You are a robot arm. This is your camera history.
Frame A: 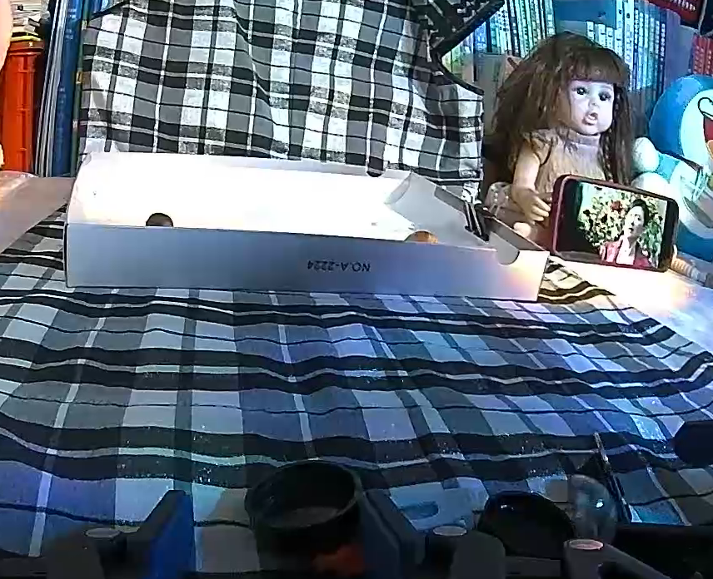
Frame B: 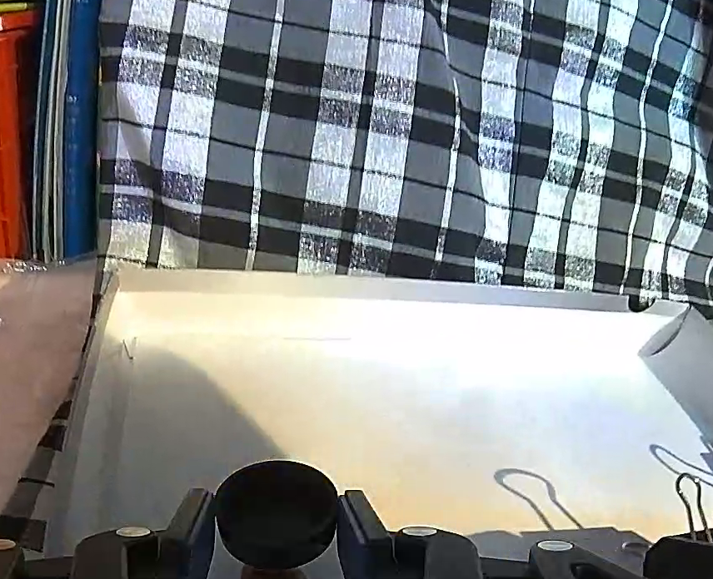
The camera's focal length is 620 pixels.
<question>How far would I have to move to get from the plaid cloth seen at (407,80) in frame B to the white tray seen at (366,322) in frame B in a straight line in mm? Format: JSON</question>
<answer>{"result_mm": 109}</answer>
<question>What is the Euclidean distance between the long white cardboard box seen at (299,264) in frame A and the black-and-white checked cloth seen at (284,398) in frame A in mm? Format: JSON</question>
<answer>{"result_mm": 118}</answer>
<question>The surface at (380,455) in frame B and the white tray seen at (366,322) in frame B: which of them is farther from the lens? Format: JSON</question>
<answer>{"result": "white tray seen at (366,322) in frame B"}</answer>
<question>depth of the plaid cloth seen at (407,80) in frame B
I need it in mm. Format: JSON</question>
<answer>{"result_mm": 266}</answer>
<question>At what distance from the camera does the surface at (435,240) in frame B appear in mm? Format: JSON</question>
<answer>{"result_mm": 282}</answer>
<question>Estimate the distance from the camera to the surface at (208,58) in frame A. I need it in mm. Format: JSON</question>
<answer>{"result_mm": 535}</answer>
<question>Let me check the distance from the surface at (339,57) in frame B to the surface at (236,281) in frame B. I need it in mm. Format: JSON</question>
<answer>{"result_mm": 109}</answer>
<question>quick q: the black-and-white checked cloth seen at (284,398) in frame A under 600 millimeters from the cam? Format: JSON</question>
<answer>{"result": true}</answer>
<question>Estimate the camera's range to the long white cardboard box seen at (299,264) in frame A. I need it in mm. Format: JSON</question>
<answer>{"result_mm": 346}</answer>
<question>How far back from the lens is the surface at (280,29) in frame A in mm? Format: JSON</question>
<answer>{"result_mm": 563}</answer>
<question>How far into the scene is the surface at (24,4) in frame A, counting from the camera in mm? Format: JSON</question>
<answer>{"result_mm": 471}</answer>
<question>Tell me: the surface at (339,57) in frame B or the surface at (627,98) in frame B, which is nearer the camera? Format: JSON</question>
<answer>{"result": "surface at (339,57) in frame B"}</answer>
